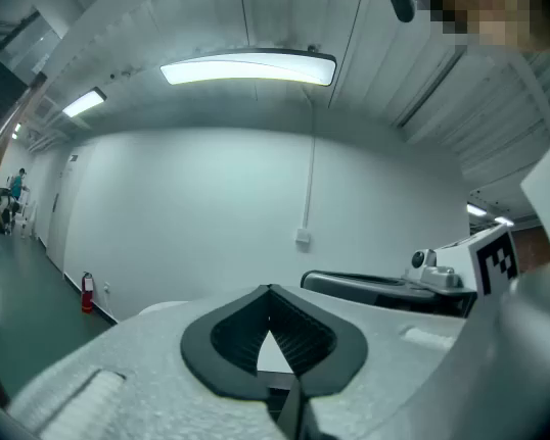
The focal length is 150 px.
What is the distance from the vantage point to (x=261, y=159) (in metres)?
1.172

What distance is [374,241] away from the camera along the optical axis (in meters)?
1.056

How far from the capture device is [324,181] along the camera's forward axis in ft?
3.698

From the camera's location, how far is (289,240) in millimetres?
1070

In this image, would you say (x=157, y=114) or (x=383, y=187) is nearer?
(x=383, y=187)

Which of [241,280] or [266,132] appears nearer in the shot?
[241,280]

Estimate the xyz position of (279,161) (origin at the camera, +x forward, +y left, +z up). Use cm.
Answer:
(116.2, -3.7, 46.0)

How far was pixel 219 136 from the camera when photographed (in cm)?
123.0

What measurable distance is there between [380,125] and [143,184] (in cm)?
242.8

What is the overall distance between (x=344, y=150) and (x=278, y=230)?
866 mm

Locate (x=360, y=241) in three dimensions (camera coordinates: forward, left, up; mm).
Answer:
(1058, -630, -164)

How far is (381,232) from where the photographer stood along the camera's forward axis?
1.066m

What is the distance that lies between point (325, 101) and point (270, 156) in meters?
0.788

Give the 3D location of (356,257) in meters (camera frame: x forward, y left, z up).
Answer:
(1.045, -0.593, -0.281)

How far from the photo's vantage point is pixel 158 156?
1.234 m

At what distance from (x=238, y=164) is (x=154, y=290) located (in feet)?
4.212

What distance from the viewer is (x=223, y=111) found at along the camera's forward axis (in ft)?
4.174

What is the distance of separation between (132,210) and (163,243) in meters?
0.530

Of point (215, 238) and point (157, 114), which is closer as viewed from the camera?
point (215, 238)

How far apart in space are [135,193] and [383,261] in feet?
7.507

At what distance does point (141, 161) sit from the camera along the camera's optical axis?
1238 mm
